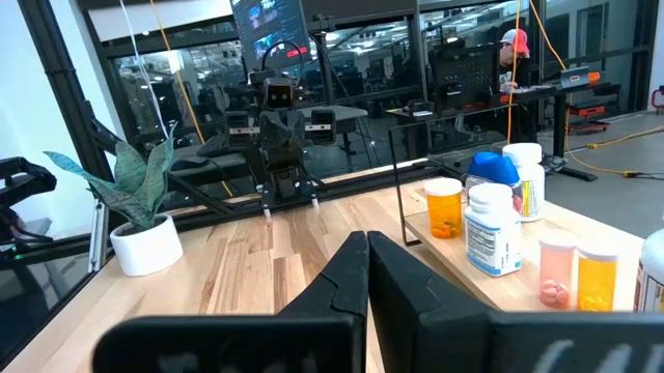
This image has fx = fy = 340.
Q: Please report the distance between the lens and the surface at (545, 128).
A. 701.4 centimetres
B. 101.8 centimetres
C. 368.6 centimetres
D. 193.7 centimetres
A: C
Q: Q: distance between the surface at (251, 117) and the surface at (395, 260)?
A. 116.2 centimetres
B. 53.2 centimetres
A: B
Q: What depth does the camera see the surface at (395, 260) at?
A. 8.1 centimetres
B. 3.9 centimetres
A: A
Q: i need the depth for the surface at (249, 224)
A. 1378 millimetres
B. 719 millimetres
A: B
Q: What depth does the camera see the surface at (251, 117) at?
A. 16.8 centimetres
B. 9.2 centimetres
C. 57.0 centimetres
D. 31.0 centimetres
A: C
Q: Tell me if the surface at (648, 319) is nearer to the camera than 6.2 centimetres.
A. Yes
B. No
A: A
